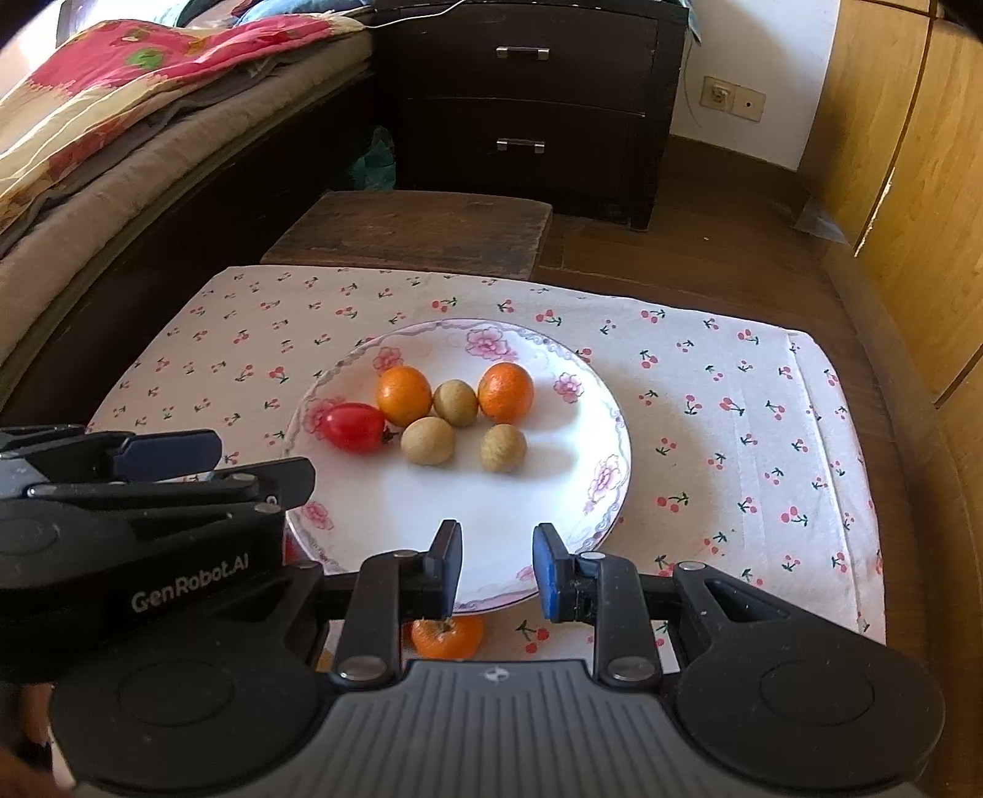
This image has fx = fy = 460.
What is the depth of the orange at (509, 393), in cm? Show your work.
Actual span ≈ 3.1 cm
Endpoints: (477, 393), (533, 393)
Span in pixels = 533 - 477 = 56 px
Depth = focal length × actual span / span in pixels = 460 × 3.1 / 56 = 25.5 cm
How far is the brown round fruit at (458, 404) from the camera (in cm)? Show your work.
Actual span ≈ 2.7 cm
Endpoints: (436, 388), (475, 416)
Span in pixels = √((475 - 436)² + (416 - 388)²) = 48 px
Depth = focal length × actual span / span in pixels = 460 × 2.7 / 48 = 25.9 cm
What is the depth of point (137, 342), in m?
0.35
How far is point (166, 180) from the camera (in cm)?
33.2
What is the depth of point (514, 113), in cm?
71.2
